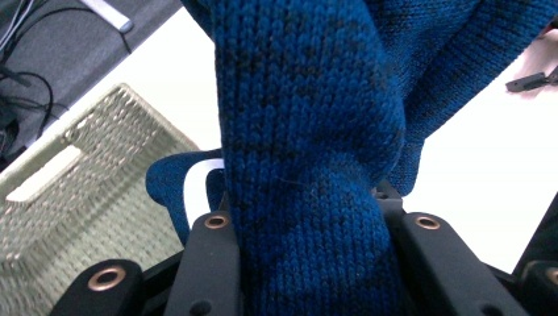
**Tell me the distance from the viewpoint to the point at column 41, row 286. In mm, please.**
357

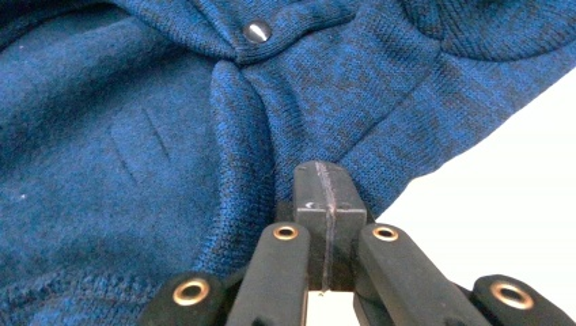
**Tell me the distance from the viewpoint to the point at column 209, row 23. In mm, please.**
146

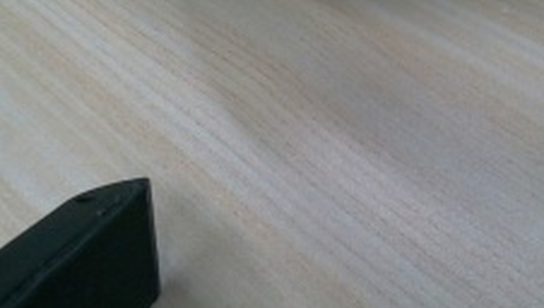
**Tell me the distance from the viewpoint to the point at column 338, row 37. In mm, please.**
125

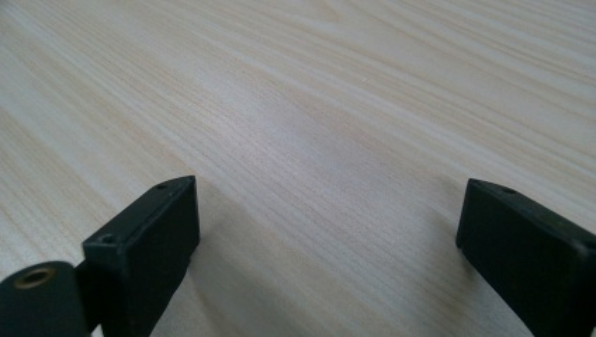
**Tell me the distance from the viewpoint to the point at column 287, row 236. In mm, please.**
103

